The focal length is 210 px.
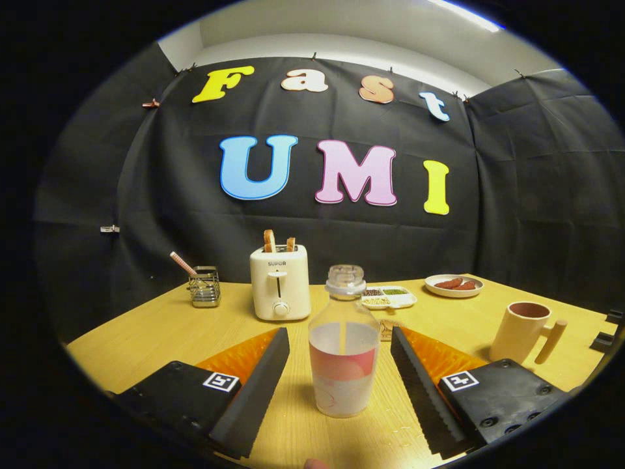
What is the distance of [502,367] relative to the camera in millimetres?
45

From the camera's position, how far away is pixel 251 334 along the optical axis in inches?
14.08

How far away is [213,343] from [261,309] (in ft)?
0.457

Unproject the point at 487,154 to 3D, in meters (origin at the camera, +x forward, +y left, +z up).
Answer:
(0.923, -1.080, 0.615)

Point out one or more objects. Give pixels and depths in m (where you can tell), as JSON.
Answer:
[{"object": "divided snack tray", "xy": [388, 298], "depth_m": 0.529}, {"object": "wooden table", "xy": [170, 329]}, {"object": "coaster", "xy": [386, 329]}, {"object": "cream toaster", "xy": [280, 281], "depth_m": 0.408}, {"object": "beige cup", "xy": [521, 333]}, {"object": "wire basket", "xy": [204, 286]}]

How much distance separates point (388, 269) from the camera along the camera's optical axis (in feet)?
2.792

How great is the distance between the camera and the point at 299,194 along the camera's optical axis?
79.0cm

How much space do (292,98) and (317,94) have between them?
0.127 metres

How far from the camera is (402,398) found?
16.6cm

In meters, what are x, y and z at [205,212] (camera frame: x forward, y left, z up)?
(0.727, 0.404, 0.098)

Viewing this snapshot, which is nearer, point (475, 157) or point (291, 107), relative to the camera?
point (291, 107)

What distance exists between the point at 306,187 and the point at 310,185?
0.014 metres

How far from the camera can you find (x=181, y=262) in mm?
428

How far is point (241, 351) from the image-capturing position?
107 millimetres

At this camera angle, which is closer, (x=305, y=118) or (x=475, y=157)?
(x=305, y=118)

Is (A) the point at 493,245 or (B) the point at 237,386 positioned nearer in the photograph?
(B) the point at 237,386

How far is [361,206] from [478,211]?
2.622 feet

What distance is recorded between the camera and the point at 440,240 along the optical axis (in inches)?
35.97
